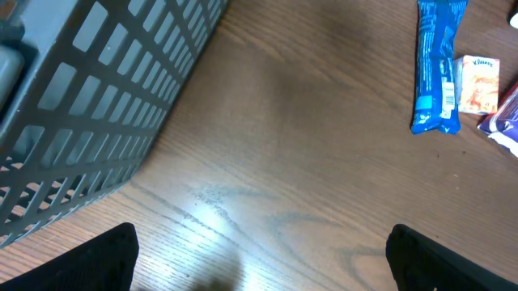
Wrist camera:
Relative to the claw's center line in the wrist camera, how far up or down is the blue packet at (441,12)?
Up: 80 millimetres.
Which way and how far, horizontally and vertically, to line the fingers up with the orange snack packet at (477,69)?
Right: 294 millimetres, up: 10 millimetres.
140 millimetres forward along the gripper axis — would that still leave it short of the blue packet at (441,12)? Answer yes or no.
Yes.
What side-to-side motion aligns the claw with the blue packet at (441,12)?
Right: 249 millimetres.
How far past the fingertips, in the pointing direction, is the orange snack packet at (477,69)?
292 millimetres.
